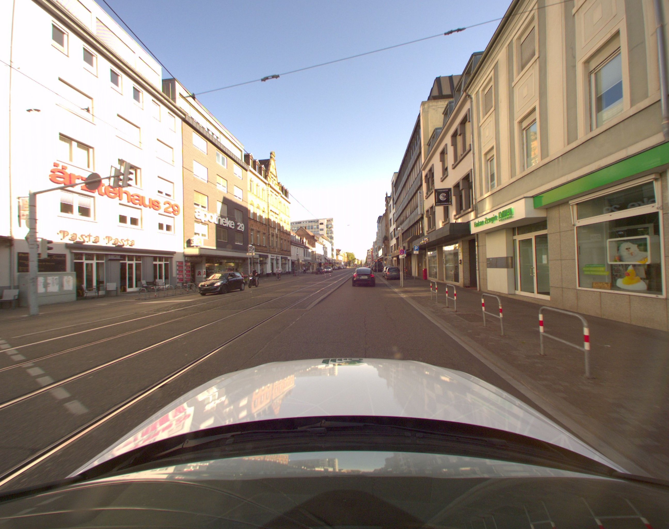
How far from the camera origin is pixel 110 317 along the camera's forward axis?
8868 mm

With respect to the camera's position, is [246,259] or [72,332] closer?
[72,332]

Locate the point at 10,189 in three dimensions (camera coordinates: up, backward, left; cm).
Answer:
(350, -1210, 1587)

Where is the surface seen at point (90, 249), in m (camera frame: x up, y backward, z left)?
(0.82, -15.41, 15.30)

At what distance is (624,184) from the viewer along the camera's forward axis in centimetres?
577

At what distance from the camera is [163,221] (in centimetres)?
2149

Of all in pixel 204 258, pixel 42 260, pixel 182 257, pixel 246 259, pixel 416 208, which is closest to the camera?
pixel 42 260

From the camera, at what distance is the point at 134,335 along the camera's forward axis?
605cm

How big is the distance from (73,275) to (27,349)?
494 inches

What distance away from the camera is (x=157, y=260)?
896 inches

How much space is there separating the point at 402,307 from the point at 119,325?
920 cm

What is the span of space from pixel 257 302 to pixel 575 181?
39.0 feet

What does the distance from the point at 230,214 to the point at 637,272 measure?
1335 inches

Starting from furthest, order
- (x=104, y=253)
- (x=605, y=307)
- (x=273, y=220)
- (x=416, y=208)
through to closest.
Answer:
(x=273, y=220), (x=416, y=208), (x=104, y=253), (x=605, y=307)

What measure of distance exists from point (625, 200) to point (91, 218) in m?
25.5

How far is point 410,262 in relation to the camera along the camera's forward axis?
3507 centimetres

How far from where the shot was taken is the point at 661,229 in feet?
17.1

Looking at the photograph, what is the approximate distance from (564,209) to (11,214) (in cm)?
2319

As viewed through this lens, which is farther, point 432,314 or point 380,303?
point 380,303

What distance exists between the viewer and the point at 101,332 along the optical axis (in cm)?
648

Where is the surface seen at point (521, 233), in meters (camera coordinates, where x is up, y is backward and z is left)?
(1.26, -10.96, -7.97)

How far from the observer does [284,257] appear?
52.4 m

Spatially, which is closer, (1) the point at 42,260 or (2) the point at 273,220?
(1) the point at 42,260
